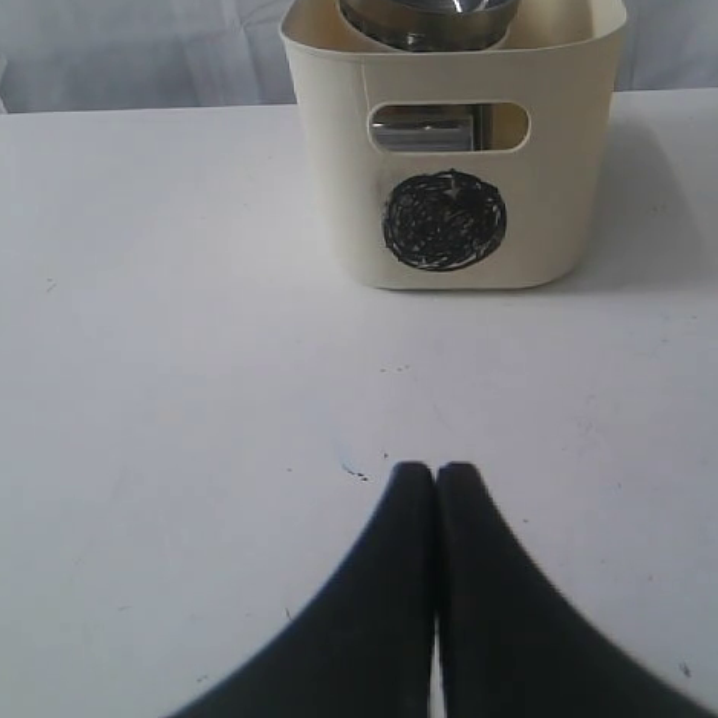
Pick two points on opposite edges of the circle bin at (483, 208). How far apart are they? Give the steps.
True size ≈ 15.7 cm
Edges: (306, 136), (605, 136)
Apparent size = 605 - 306 = 299 px
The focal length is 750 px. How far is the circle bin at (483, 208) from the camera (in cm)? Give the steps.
Distance from the camera = focal length · true size / apparent size = 750 · 15.7 / 299 = 39.4 cm
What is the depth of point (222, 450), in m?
0.343
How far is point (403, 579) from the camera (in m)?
0.082
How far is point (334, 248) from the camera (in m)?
0.451
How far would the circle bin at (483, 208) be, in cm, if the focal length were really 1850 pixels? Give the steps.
Distance from the camera = focal length · true size / apparent size = 1850 · 15.7 / 299 = 97.1 cm
